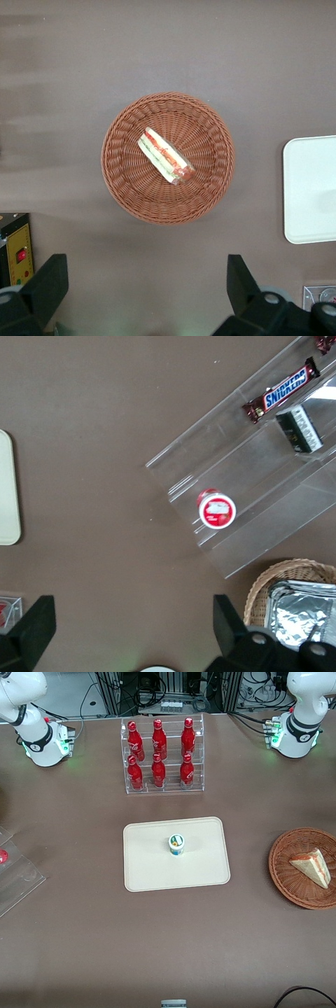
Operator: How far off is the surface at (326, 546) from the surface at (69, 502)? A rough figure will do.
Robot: That's roughly 57 centimetres.
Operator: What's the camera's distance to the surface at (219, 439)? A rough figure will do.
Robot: It's 56 centimetres away.
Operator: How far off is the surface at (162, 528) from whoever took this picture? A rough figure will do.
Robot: Somewhere near 60 centimetres.
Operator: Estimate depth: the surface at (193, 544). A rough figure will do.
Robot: It's 61 centimetres away.
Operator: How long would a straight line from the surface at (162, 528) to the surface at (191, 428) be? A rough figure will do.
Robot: 23 centimetres or so.
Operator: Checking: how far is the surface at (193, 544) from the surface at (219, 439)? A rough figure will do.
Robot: roughly 23 centimetres
